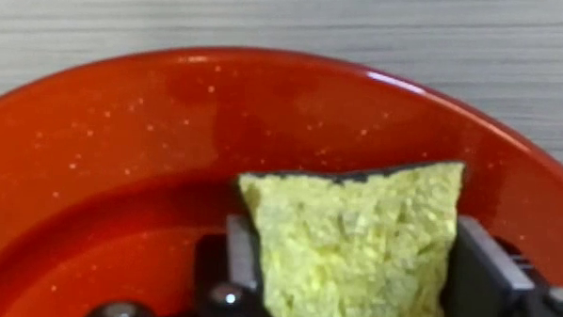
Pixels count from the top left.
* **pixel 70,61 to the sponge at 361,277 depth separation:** 2.8 cm
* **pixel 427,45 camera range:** 18.1 cm
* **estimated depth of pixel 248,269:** 13.7 cm
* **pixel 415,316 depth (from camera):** 15.6 cm
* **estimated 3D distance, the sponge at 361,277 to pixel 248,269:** 3.0 cm
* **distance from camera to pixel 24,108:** 15.8 cm
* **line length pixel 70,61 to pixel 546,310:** 12.9 cm
